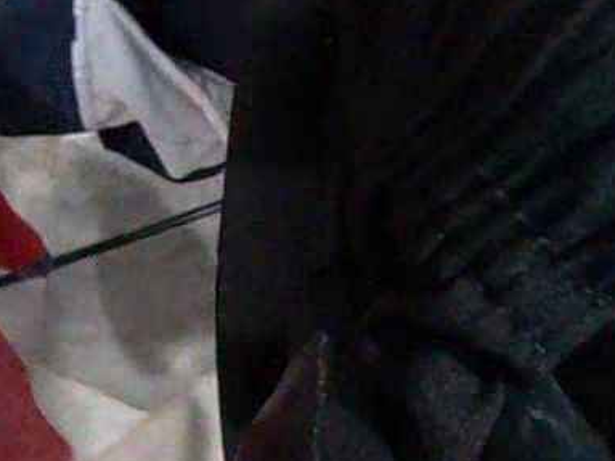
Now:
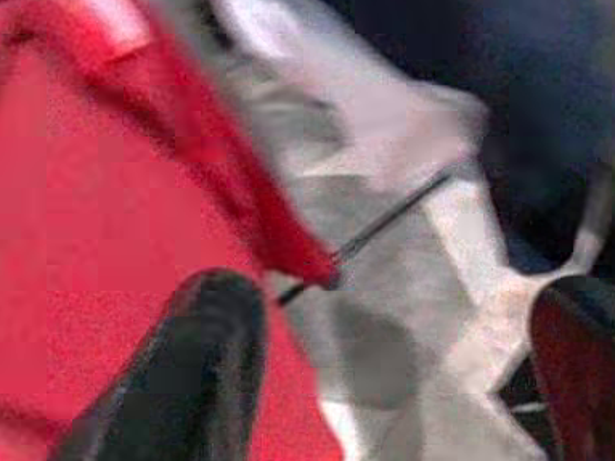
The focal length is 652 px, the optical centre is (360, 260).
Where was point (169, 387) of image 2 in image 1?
on the gripper
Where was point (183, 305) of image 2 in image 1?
on the gripper
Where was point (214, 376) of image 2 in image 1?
on the gripper
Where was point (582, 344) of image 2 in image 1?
on the gripper
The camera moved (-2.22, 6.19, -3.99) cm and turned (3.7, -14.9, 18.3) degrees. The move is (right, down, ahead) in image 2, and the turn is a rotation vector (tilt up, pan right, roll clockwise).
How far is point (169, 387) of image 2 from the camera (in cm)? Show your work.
Same point in image 1: it moves with the camera, so can't triangulate
Depth by eye ≈ 6.5 cm
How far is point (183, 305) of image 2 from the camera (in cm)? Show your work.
Same point in image 1: it moves with the camera, so can't triangulate
Depth by eye ≈ 8.1 cm
